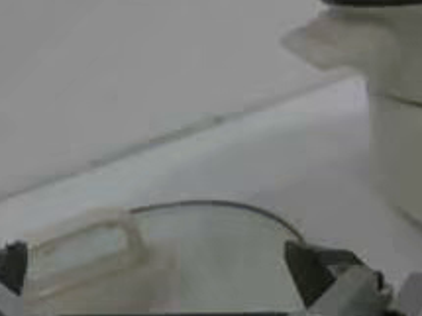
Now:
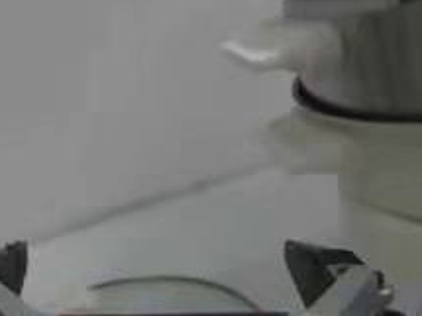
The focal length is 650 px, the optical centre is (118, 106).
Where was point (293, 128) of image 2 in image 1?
[322, 28]
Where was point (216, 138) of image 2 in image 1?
[237, 72]
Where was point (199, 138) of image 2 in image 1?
[219, 73]
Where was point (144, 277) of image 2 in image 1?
[169, 206]
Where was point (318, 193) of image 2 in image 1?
[344, 119]
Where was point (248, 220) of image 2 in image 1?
[272, 148]
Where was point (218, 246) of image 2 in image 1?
[243, 173]
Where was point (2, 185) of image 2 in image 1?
[23, 127]
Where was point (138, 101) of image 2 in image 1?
[156, 36]
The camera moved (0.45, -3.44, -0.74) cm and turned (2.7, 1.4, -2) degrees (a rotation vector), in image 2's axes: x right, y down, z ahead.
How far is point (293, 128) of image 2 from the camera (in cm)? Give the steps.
In image 1: (322, 28)
Lens distortion: small
Without the rotation = (322, 28) rotated by (-2.7, -1.4, 2) degrees = (306, 66)
Shift in y = 66 − 128 = -62 px
Pixels from centre = 66 − 106 = -40 px
Depth = (focal length × move down − pixels from centre × move ahead) / shift = (650 × (-3.44) − (-40) × (-0.74)) / (-62) = (-2236 − 29.6) / (-62) = -2265.6 / (-62) = 36.5 cm
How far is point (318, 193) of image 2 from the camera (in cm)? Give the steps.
In image 1: (344, 119)
Lens distortion: small
Without the rotation = (344, 119) rotated by (-2.7, -1.4, 2) degrees = (326, 157)
Shift in y = 157 − 193 = -36 px
Pixels from centre = 157 − 106 = 51 px
Depth = (focal length × move down − pixels from centre × move ahead) / shift = (650 × (-3.44) − 51 × (-0.74)) / (-36) = (-2236 − (-37.74)) / (-36) = -2198.26 / (-36) = 61.1 cm
